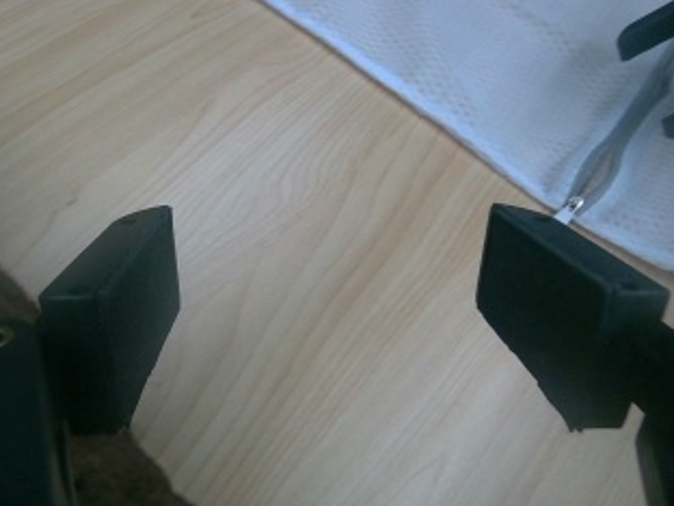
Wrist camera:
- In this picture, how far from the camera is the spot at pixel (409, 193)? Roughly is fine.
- The spot at pixel (409, 193) sits 29 cm from the camera.
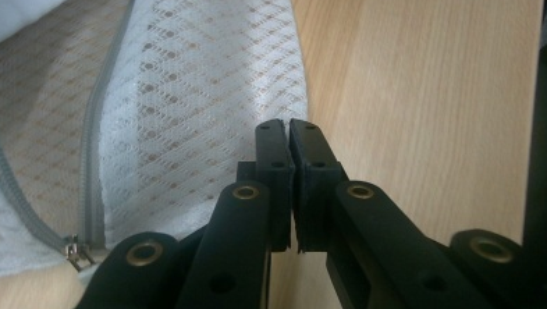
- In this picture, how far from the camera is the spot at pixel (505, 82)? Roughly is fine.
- The spot at pixel (505, 82) sits 13 cm from the camera.
